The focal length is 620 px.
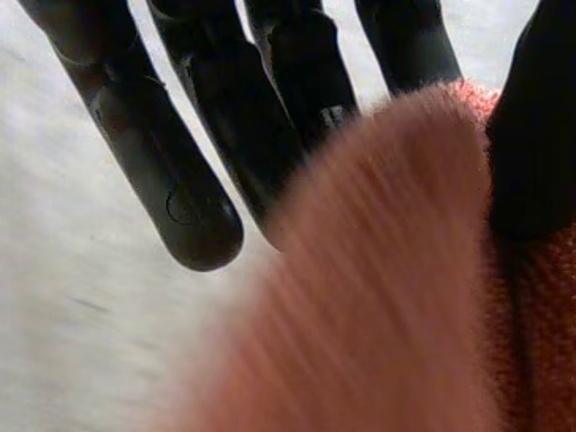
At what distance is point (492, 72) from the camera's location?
103.4 centimetres

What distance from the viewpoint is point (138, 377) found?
59.7 centimetres

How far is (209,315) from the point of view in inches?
25.64

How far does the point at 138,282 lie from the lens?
0.631m

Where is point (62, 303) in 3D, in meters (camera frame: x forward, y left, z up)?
(0.593, 0.204, -0.081)

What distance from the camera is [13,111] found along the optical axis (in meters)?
0.640

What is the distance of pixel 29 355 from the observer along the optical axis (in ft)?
1.855

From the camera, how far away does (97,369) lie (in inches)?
23.04

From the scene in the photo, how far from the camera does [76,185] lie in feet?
2.098

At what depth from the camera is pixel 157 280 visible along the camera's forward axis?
0.640 metres

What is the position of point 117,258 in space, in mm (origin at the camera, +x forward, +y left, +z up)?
(631, 164, -43)
